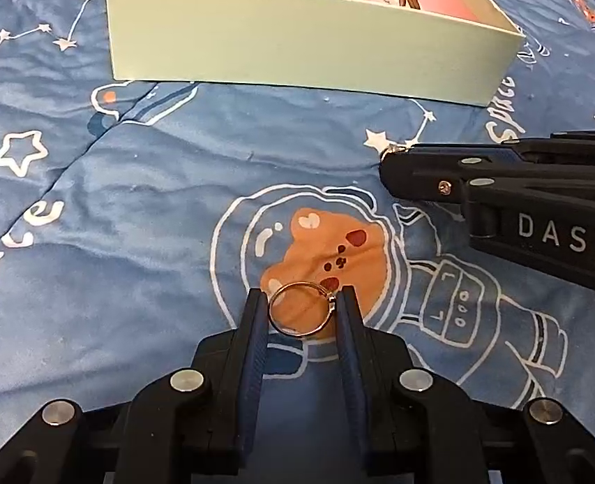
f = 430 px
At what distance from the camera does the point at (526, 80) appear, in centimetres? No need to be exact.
about 24 centimetres
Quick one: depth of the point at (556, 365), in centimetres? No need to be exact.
about 13 centimetres
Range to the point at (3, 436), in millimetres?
about 83 millimetres
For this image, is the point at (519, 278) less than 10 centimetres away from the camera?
no
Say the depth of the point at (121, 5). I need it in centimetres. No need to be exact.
about 14 centimetres
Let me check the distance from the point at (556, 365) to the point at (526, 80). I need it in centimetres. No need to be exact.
about 20 centimetres
